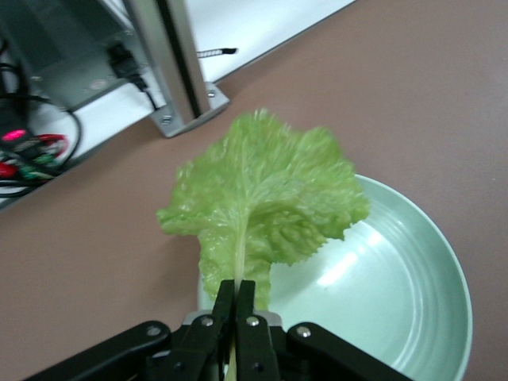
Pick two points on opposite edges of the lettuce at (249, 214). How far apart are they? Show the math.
Physical size ≈ 11.0 cm
Edge pixels: (200, 259), (334, 140)
Apparent size = √((334 − 200)² + (259 − 140)²) = 179 px
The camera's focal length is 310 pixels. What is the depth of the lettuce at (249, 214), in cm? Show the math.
Depth = focal length × physical size / apparent size = 310 × 11.0 / 179 = 19.1 cm
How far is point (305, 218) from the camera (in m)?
0.188
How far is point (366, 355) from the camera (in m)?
0.100
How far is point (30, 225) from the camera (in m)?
0.295
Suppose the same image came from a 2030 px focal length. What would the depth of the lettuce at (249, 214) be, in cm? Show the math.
Depth = focal length × physical size / apparent size = 2030 × 11.0 / 179 = 124.7 cm
